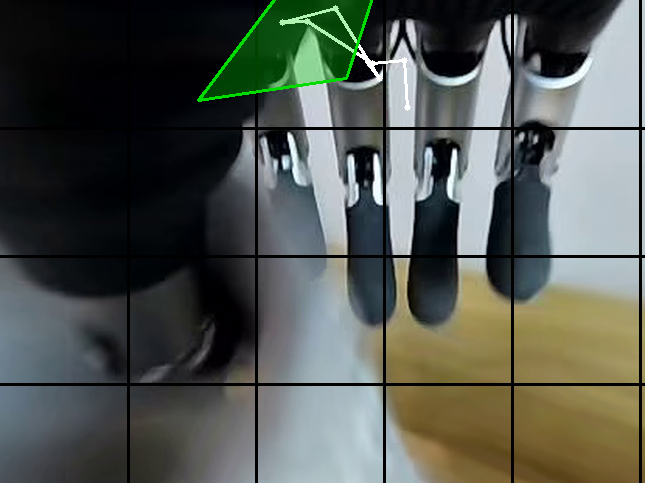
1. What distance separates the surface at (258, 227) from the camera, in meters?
0.077 meters.
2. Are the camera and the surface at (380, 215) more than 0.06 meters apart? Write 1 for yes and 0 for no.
1
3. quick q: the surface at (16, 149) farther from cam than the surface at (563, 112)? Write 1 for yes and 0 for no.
0
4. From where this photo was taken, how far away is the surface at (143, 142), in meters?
0.066 meters.
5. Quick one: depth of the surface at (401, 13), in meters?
0.072 meters.
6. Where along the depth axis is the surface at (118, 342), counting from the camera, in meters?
0.070 meters.
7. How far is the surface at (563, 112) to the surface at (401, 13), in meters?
0.061 meters.
